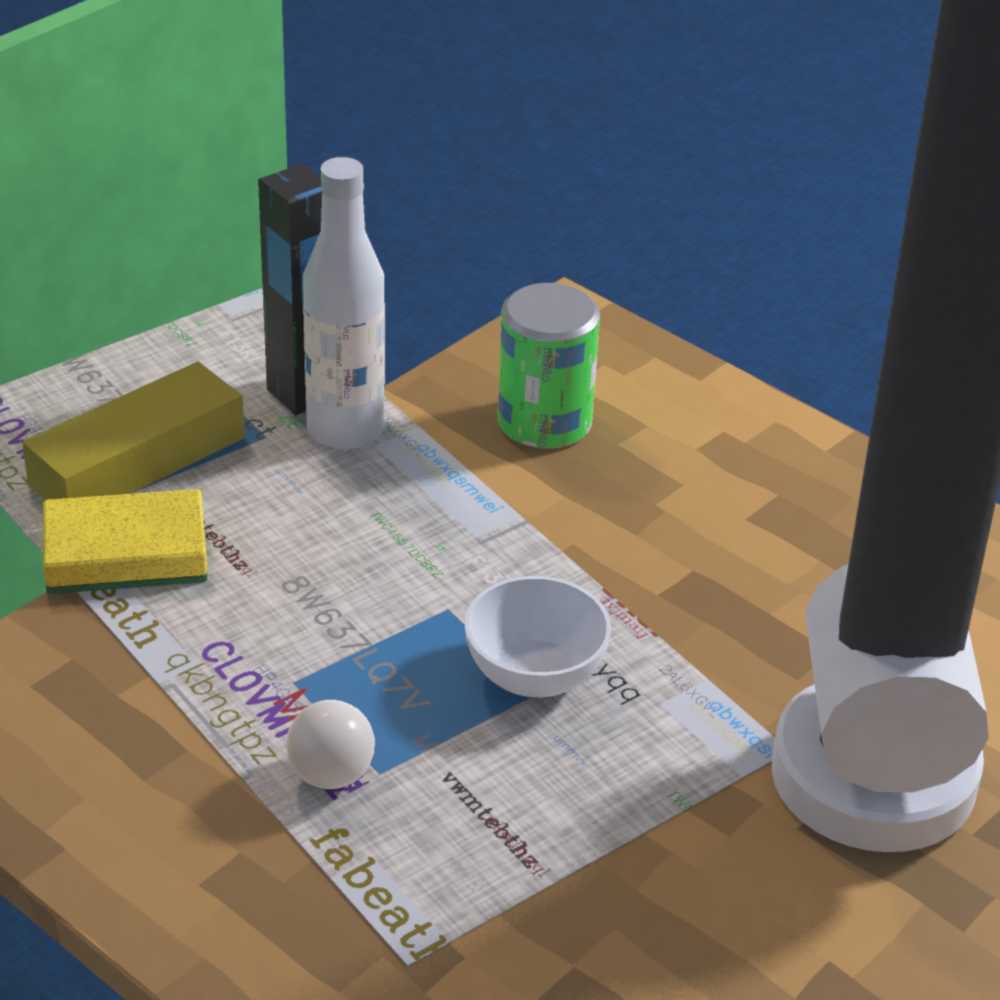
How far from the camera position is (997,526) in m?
1.683

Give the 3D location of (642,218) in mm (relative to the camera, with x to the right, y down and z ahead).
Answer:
(198, -392, 3129)

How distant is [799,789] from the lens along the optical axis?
4.687 feet

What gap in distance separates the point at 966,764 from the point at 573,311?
19.20 inches

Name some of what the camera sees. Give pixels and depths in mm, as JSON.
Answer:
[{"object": "box", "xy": [284, 275], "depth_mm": 1681}, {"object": "bowl", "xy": [537, 634], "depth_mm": 1562}]

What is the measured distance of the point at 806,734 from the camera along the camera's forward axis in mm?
1456

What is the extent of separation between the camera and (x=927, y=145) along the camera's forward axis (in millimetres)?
1161

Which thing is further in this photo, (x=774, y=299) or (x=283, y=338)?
(x=774, y=299)

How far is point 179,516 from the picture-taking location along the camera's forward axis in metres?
1.614

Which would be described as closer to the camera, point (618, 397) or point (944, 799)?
point (944, 799)

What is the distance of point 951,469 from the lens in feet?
4.137

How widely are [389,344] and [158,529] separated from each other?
51.10 inches

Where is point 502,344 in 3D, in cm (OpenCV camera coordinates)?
(0.2, -11.8, 170.1)

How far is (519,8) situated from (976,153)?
8.354 ft

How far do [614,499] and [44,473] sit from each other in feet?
1.386

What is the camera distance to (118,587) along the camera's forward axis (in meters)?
1.593

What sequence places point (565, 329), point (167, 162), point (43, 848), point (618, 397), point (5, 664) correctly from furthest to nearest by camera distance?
point (167, 162) > point (618, 397) > point (565, 329) > point (5, 664) > point (43, 848)

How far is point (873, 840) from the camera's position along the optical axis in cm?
141.6
